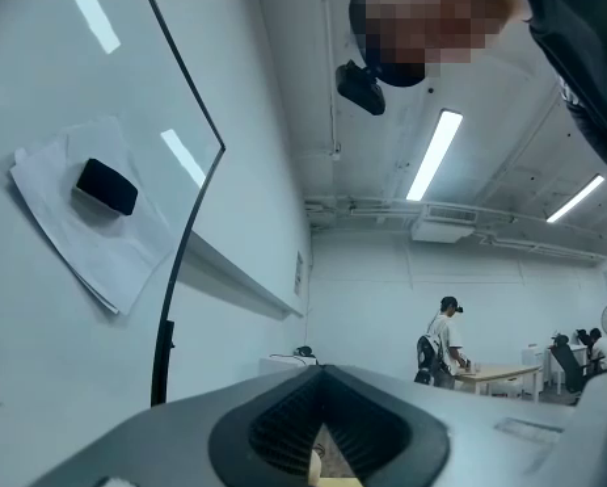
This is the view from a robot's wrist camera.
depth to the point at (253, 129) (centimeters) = 125.1
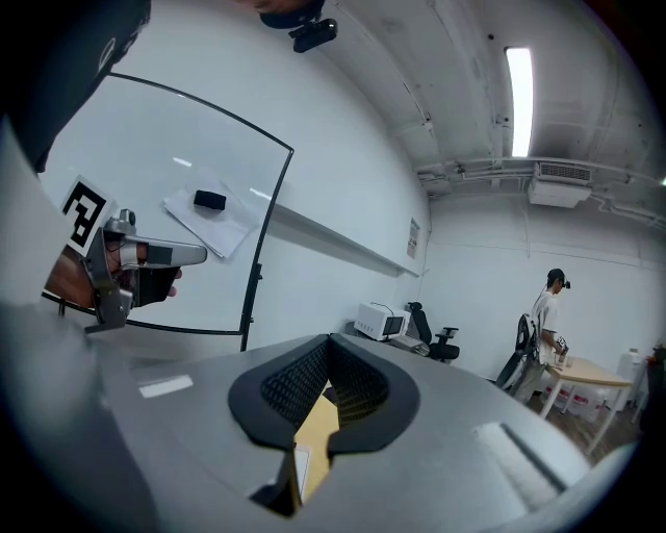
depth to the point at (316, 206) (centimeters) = 99.8
